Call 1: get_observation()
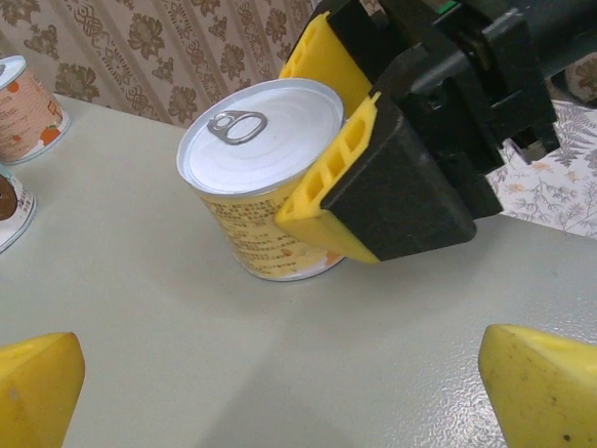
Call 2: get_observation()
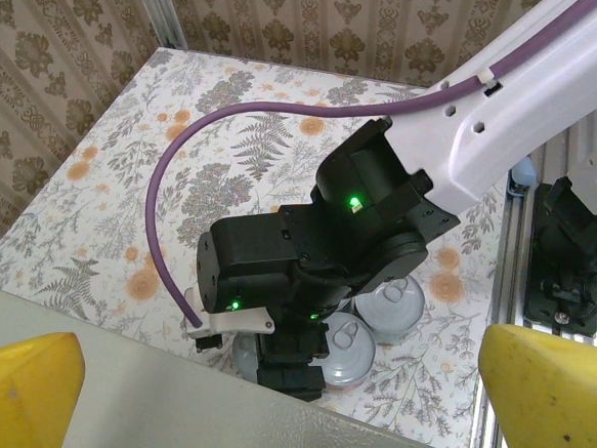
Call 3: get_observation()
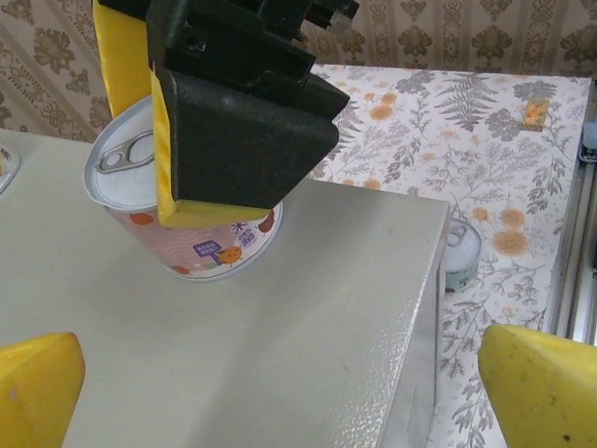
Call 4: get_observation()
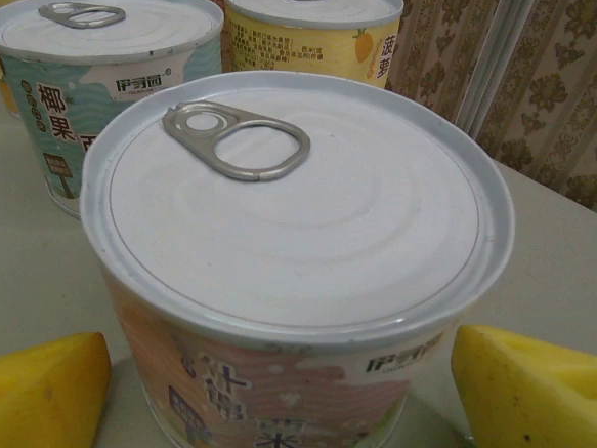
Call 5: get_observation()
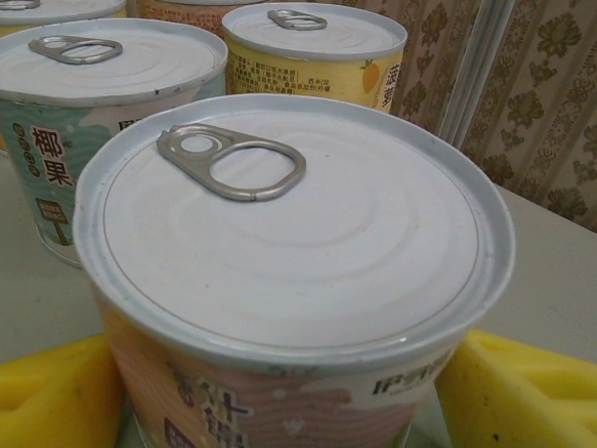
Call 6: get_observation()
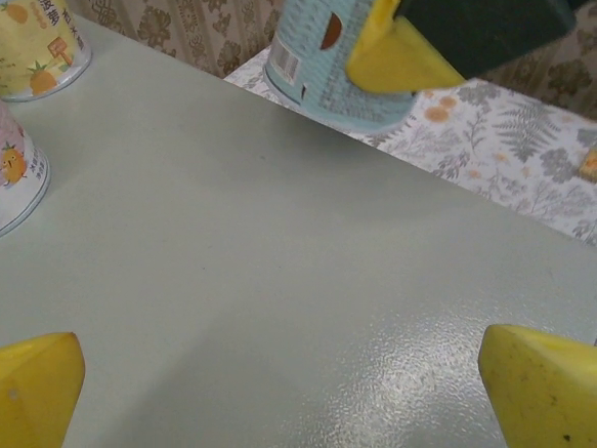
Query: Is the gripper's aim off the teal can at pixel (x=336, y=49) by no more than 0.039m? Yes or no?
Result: No.
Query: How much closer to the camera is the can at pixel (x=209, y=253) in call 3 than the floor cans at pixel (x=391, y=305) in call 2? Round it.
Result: 0.25m.
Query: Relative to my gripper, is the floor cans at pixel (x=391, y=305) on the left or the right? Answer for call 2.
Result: Right.
